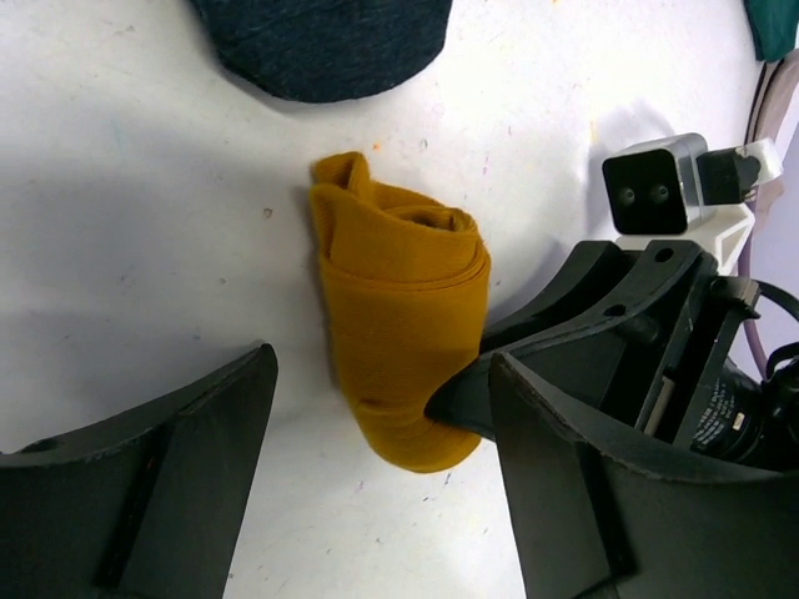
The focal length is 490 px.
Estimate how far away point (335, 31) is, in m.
0.12
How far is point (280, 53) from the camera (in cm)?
11.3
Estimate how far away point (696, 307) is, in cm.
18.6
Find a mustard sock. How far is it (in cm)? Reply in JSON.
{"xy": [403, 258], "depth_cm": 13.6}
